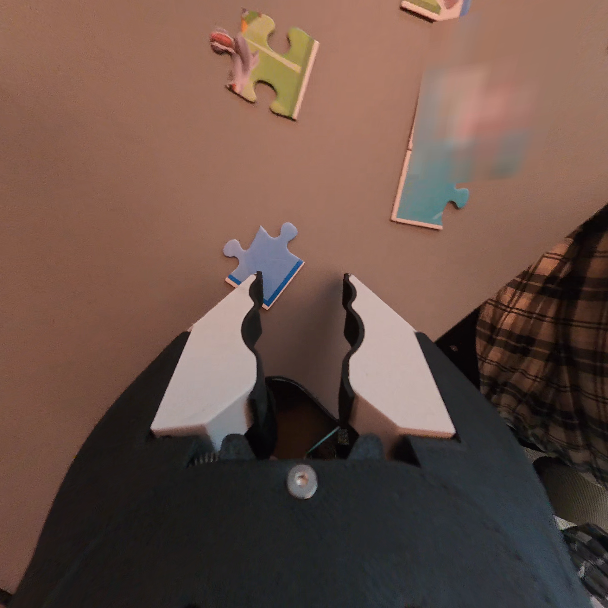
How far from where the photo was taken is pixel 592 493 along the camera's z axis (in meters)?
0.341

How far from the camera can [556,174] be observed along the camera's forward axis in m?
0.154

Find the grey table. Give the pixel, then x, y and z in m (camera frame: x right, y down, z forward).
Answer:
[115, 197], at (-0.102, -0.058, 0.139)

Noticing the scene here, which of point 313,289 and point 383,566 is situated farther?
point 313,289

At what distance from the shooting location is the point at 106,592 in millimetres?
37

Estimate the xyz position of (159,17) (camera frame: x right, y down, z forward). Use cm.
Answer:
(-6.9, -13.7, 12.2)

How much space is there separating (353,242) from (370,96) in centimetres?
7.6

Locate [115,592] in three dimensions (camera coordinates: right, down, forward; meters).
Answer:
(-0.028, 0.042, 0.037)

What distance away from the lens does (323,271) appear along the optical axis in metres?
0.157

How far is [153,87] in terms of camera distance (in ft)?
0.421

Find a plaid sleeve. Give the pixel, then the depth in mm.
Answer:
(542,312), 294 mm

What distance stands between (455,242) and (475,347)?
0.792 ft

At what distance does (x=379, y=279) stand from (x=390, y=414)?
0.109 meters

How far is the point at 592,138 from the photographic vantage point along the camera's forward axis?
150 millimetres

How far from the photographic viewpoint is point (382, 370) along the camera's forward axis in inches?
3.05

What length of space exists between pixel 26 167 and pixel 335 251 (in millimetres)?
169

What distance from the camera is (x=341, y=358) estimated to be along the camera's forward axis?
0.566 feet

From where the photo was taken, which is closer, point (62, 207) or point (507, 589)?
point (507, 589)
